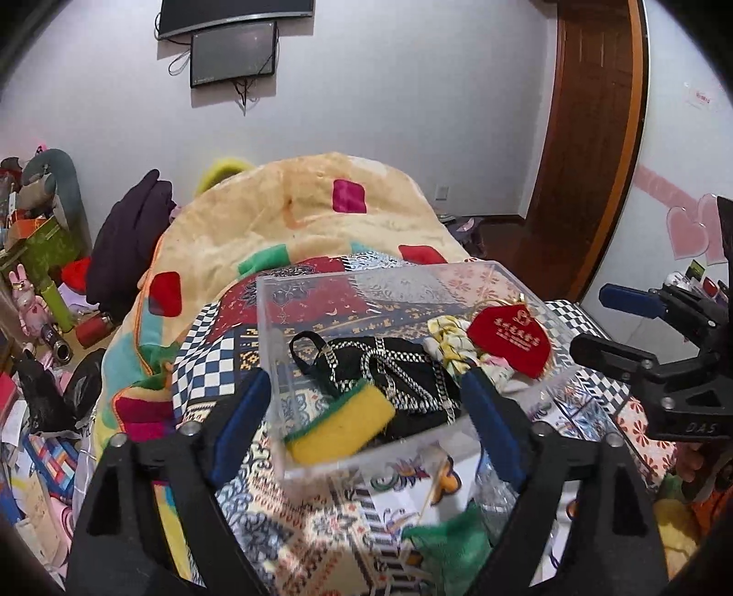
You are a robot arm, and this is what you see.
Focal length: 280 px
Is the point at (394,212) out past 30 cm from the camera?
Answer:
yes
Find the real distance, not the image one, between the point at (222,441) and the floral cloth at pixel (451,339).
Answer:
Roughly 17.3 cm.
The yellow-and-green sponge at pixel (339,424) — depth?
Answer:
14.1 cm from the camera.
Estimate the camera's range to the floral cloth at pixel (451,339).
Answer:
Depth: 20.3 cm.
